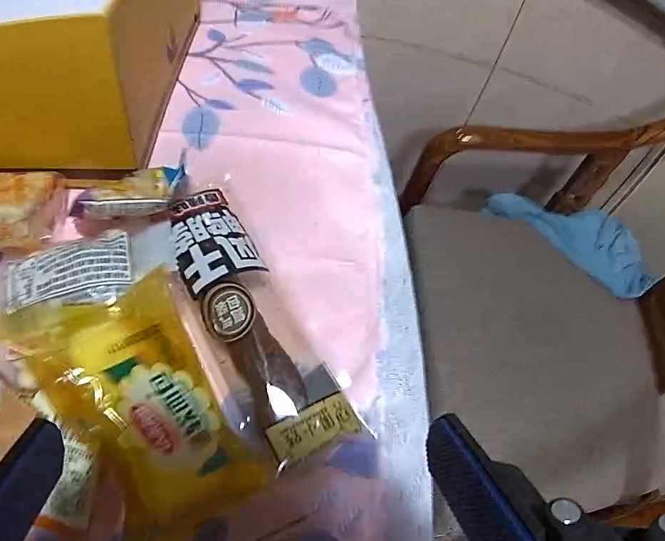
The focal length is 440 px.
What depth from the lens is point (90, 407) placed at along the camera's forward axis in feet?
0.42

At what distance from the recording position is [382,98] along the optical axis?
64.7 centimetres

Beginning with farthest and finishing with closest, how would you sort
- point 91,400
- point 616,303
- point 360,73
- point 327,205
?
point 616,303 → point 360,73 → point 327,205 → point 91,400

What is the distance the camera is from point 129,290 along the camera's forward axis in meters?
0.16

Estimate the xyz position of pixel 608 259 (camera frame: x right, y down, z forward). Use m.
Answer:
(0.486, -0.025, 0.656)

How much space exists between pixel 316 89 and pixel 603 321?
57.5 centimetres

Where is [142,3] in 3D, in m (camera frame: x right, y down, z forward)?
(-0.093, -0.147, 0.188)

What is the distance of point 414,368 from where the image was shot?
0.22m

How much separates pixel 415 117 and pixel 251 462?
0.65 m

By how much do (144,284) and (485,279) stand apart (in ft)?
1.71

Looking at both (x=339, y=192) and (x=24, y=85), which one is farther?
(x=339, y=192)

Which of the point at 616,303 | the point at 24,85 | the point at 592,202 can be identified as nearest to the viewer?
the point at 24,85

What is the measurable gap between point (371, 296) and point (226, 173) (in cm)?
11.6

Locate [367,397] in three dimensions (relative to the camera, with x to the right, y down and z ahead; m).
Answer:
(0.018, 0.060, 0.205)

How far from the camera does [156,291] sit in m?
0.17

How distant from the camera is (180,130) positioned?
0.905 feet

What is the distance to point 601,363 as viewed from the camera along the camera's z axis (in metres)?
0.57

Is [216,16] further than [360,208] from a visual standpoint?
Yes

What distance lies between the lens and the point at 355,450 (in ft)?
0.62

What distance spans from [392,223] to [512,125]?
0.56m

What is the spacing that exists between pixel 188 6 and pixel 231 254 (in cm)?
24.2

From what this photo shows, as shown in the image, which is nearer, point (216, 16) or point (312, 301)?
point (312, 301)

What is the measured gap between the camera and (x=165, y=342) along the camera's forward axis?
0.496ft
